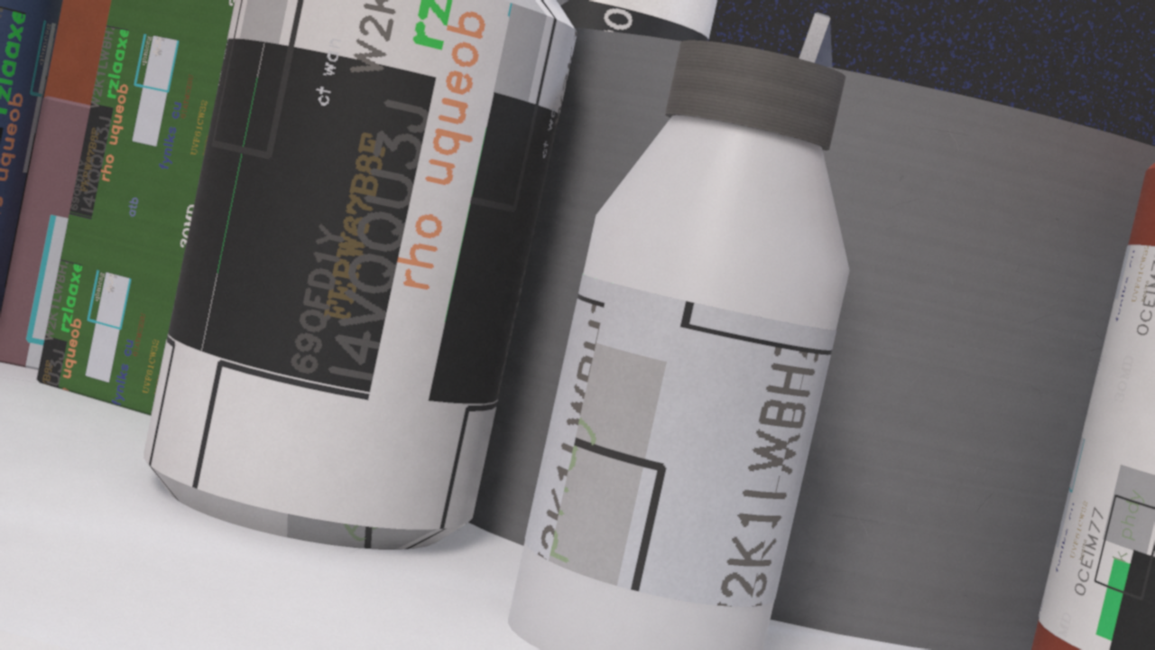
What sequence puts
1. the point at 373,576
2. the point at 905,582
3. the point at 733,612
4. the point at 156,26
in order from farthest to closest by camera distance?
the point at 156,26, the point at 905,582, the point at 373,576, the point at 733,612

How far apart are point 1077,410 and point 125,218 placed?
0.797ft

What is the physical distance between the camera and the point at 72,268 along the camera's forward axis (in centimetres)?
44.1

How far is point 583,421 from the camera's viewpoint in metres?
0.286

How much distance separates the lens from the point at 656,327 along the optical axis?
0.912 ft

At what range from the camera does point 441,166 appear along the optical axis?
0.322m

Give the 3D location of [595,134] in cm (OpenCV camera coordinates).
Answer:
(0.4, -4.2, 36.5)

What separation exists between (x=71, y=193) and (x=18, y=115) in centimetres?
2.6

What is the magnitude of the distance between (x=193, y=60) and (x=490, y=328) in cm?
13.9

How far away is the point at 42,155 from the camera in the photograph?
0.461m

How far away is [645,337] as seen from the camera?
279 mm

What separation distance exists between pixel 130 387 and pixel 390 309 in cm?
13.9

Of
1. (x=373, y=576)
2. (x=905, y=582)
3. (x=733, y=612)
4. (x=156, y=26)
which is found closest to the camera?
(x=733, y=612)

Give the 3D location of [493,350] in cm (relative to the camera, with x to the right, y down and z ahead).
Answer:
(-1.7, 0.5, 34.3)

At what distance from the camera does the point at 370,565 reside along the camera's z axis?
321 millimetres

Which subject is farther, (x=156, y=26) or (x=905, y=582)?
(x=156, y=26)

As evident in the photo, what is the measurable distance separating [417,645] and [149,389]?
0.184 meters

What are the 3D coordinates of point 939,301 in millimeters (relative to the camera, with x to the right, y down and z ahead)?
(75, -5, 345)

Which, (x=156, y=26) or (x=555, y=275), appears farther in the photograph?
(x=156, y=26)

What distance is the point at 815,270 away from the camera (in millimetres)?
281

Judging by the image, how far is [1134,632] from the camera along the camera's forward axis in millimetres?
304

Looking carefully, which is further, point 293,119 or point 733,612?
point 293,119

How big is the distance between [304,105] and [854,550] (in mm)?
145
